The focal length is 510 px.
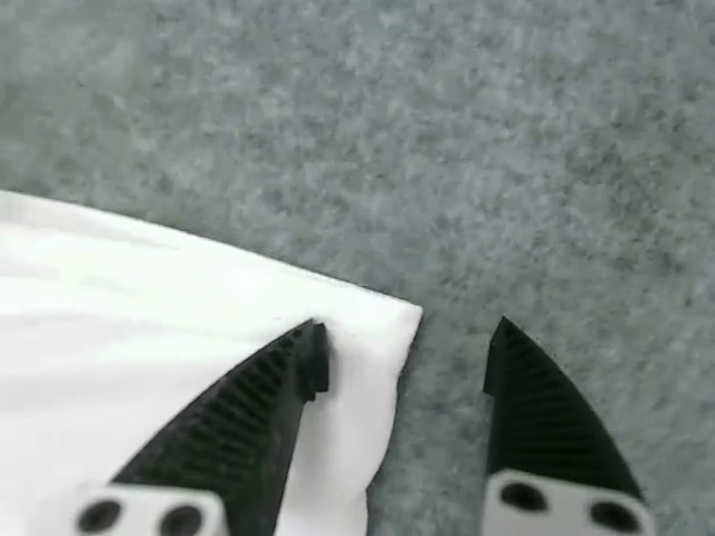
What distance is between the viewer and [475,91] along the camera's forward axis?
0.123 metres

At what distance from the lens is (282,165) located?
0.119 meters

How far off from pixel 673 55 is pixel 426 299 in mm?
87

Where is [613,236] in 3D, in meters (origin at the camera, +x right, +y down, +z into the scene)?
(0.066, -0.006, 0.129)

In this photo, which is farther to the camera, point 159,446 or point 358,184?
point 358,184

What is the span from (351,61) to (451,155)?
3.3 cm

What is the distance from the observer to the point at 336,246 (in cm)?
12.1

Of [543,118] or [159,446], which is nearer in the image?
[159,446]

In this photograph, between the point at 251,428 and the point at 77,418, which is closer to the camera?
the point at 251,428

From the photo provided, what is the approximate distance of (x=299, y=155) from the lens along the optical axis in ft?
0.391

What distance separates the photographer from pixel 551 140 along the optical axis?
0.126 metres

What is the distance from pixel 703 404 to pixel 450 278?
0.078m

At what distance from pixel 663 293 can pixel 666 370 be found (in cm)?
2.0

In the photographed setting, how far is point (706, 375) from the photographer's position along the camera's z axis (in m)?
0.135

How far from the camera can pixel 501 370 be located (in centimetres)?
10.5

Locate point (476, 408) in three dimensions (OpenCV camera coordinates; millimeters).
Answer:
(32, 37, 128)

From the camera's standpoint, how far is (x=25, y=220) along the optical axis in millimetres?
114

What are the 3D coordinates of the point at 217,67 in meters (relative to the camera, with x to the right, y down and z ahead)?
(-0.031, -0.044, 0.117)

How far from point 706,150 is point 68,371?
0.543 feet

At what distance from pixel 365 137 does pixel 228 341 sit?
58 millimetres

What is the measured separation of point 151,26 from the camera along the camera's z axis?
0.378 feet
